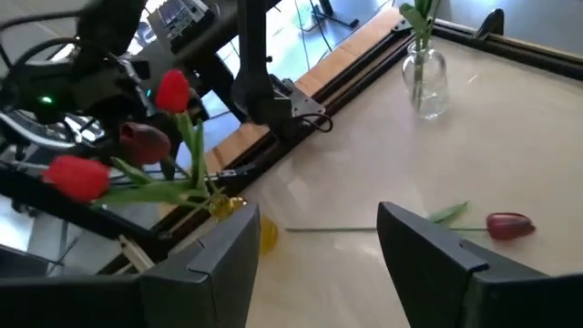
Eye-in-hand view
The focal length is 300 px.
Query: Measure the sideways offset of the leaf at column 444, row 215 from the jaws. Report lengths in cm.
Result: 19.3 centimetres right.
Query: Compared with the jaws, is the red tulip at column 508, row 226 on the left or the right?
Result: Right.
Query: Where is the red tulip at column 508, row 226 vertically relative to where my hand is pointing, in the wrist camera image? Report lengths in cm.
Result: 13.6 centimetres down.
